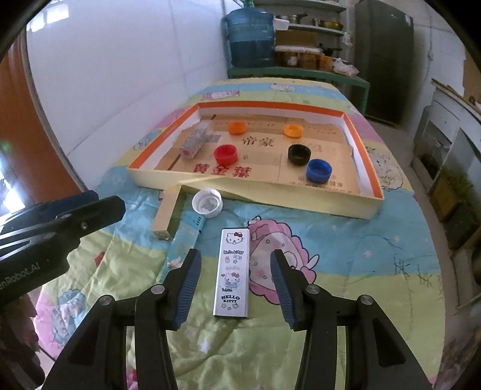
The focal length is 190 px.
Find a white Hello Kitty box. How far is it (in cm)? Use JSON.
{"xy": [233, 270], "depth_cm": 13.9}
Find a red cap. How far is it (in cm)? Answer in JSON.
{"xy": [226, 153], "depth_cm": 24.4}
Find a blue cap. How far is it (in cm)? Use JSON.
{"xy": [319, 169], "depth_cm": 20.4}
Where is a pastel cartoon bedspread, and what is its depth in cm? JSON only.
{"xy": [384, 257], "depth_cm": 13.3}
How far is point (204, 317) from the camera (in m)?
0.12
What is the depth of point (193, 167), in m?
0.24
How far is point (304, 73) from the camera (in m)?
0.76
